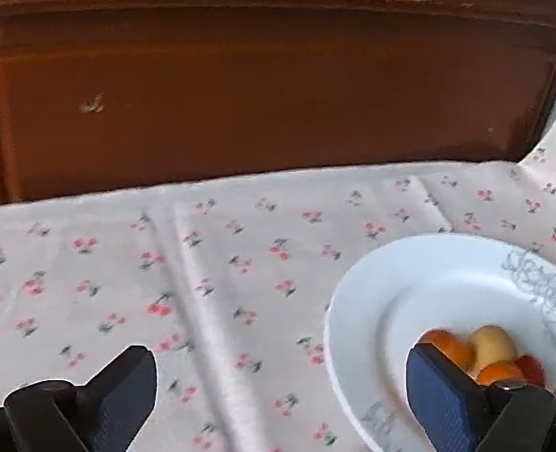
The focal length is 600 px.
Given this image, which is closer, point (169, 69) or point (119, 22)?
point (119, 22)

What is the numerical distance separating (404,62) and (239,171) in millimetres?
142

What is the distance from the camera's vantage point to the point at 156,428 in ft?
0.918

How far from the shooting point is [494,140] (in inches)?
19.42

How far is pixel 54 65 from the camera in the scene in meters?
0.331

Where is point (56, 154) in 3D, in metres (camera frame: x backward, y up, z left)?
(-0.371, 0.046, 0.144)

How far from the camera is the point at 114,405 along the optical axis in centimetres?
11.0

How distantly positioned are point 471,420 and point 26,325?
27.6cm

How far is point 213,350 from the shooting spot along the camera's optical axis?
12.59 inches

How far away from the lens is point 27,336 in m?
0.307

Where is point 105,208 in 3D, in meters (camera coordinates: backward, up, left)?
(-0.386, 0.011, 0.114)

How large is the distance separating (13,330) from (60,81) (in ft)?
0.489

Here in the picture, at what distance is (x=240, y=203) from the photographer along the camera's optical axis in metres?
0.412

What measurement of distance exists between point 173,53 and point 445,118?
0.736ft

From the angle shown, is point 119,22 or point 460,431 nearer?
point 460,431

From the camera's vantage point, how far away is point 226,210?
15.94 inches

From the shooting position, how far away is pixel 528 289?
0.379 meters

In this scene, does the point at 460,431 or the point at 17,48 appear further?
the point at 17,48

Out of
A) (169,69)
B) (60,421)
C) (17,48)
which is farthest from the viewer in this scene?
(169,69)

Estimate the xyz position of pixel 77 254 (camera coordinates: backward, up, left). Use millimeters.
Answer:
(-356, -18, 124)

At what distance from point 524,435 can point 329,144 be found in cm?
37.1

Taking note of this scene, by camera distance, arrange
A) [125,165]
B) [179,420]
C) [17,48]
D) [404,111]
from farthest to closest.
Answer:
1. [404,111]
2. [125,165]
3. [17,48]
4. [179,420]

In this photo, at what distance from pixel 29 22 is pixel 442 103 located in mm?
304
